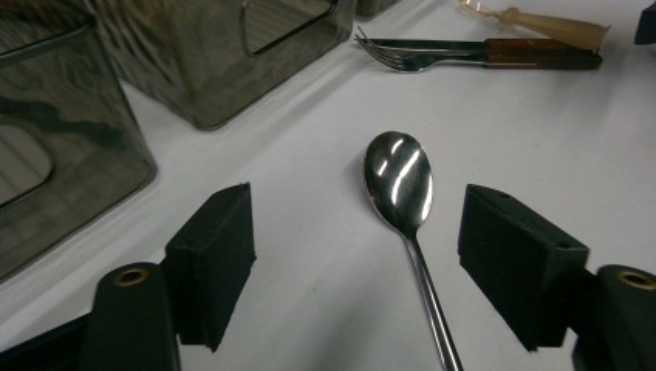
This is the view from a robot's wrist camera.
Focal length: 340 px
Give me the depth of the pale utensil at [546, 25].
26.7 cm
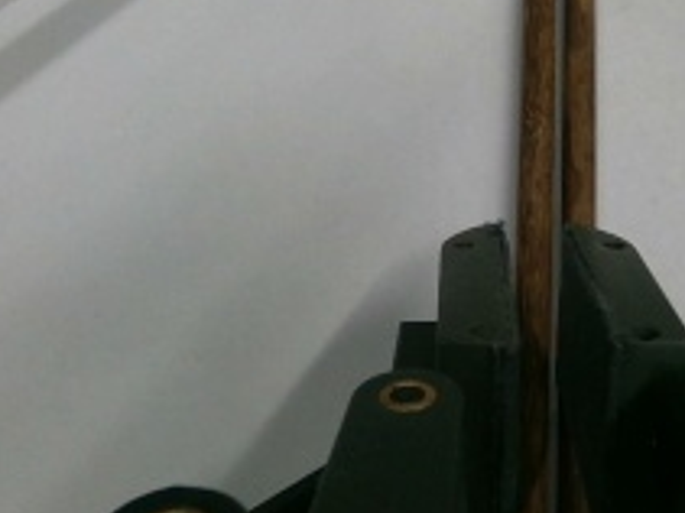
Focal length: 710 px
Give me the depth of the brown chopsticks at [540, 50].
14.1 cm
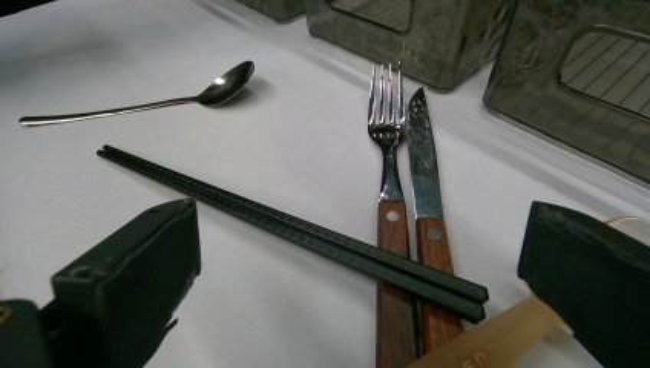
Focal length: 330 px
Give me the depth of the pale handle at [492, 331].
10.9 cm
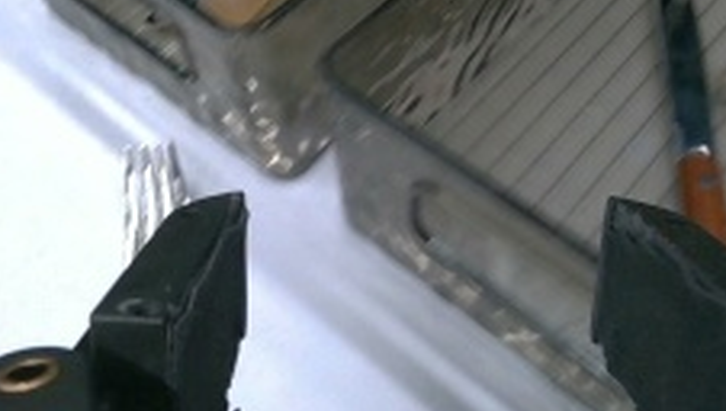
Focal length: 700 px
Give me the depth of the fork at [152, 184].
24.8 cm
